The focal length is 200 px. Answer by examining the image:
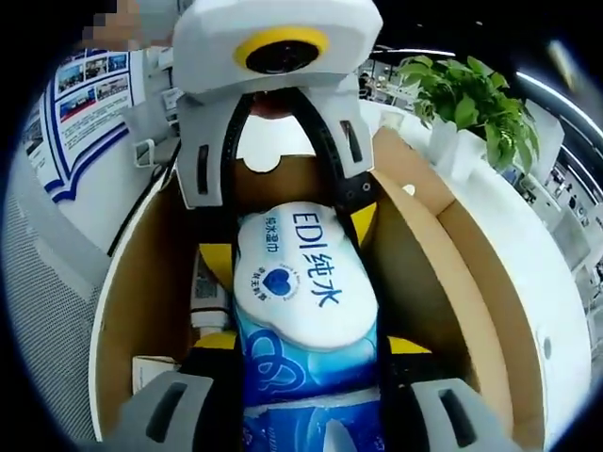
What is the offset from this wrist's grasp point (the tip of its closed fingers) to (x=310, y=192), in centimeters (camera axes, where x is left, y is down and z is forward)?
(1.2, -9.7, 3.4)

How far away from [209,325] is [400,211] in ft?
0.46

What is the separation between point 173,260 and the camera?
12.3 cm

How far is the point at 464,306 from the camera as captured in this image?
76mm

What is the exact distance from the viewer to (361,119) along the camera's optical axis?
0.10 meters

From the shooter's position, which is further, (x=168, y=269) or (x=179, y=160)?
(x=168, y=269)

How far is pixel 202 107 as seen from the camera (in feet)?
0.23

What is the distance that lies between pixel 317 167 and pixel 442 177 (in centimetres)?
37.2

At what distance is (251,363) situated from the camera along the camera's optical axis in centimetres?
8.1

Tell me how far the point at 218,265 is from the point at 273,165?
0.24 metres

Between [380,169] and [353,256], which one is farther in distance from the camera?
[380,169]

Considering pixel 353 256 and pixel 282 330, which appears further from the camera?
pixel 353 256

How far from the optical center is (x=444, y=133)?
33.2 centimetres

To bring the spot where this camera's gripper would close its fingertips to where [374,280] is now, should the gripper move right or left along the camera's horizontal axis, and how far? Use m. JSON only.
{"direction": "right", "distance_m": 0.031}

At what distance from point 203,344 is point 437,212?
27.0 centimetres

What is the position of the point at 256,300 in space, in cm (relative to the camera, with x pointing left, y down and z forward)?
(2.7, 2.8, 9.2)

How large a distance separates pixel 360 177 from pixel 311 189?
55 millimetres

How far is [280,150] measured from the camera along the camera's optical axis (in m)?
0.35

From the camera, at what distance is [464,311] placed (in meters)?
0.07

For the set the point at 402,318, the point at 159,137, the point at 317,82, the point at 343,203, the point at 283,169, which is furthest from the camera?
the point at 159,137

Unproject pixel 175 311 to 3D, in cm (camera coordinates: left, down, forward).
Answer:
(9.9, 5.0, 11.5)

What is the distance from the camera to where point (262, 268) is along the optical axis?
0.10m

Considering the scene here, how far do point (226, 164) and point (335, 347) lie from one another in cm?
10.7

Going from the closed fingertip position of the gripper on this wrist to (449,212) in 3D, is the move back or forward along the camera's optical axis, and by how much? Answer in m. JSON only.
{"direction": "forward", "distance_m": 0.078}

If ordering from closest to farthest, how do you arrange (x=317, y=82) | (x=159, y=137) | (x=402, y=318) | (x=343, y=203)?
(x=317, y=82) → (x=402, y=318) → (x=343, y=203) → (x=159, y=137)

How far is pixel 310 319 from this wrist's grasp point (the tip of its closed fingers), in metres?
0.05

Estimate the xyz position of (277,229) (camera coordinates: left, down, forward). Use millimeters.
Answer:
(22, -9, 126)
